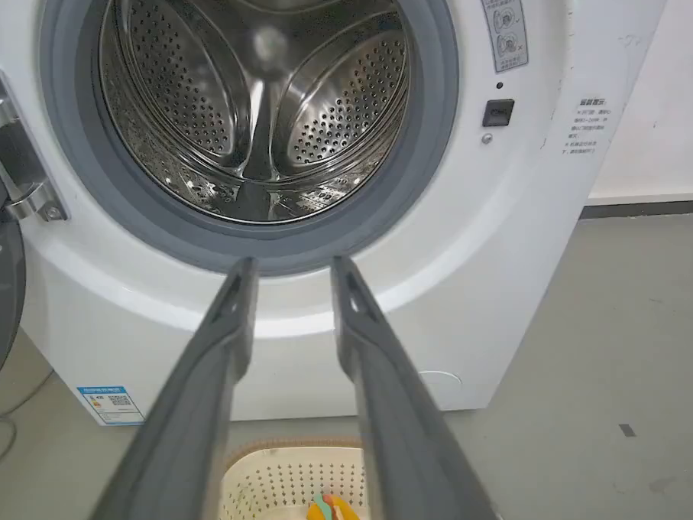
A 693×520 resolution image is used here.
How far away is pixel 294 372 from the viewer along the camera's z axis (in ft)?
1.638

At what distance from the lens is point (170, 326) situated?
1.374 ft

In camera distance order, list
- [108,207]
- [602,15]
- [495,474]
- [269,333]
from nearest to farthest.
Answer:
[602,15] < [108,207] < [269,333] < [495,474]

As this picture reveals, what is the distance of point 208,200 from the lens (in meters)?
0.458

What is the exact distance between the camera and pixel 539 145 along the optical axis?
33.1 cm

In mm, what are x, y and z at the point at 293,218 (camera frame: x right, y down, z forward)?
(-67, -51, 455)

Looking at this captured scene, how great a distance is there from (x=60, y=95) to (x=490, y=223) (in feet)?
1.303

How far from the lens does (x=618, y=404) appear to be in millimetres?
657

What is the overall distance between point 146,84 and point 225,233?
18.6cm

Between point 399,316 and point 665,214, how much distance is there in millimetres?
1035

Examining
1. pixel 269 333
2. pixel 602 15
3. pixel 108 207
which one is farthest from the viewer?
pixel 269 333

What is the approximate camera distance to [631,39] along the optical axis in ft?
0.918

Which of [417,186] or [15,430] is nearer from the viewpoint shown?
[417,186]

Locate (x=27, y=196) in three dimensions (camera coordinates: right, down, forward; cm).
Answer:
(-28.2, -5.6, 29.2)

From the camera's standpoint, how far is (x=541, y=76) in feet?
0.991

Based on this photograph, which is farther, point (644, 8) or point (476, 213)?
point (476, 213)

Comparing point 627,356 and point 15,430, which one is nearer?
point 15,430

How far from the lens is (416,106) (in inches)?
12.72

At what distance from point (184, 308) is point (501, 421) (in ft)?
1.702

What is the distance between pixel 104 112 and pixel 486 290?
0.449 m

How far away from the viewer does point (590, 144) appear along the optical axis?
332 millimetres

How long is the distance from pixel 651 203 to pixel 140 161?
1210 millimetres

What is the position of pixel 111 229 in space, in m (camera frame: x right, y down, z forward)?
(-0.239, -0.031, 0.352)
